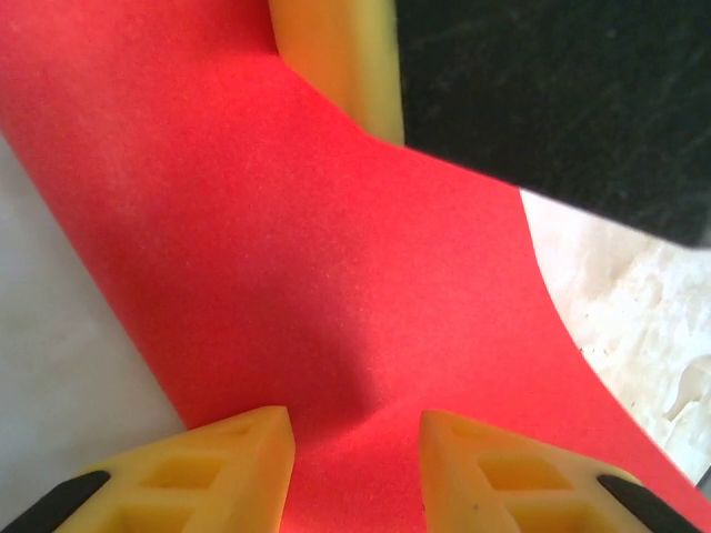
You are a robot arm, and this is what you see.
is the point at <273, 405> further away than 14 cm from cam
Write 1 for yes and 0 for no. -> 0
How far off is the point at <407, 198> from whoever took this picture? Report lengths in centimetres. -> 9.9 cm.
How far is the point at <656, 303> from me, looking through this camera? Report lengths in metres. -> 0.169 m.
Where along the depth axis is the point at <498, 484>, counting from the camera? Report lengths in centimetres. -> 7.1 cm.
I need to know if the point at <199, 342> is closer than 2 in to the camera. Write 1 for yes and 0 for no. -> 0
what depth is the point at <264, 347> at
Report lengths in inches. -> 3.4 in.
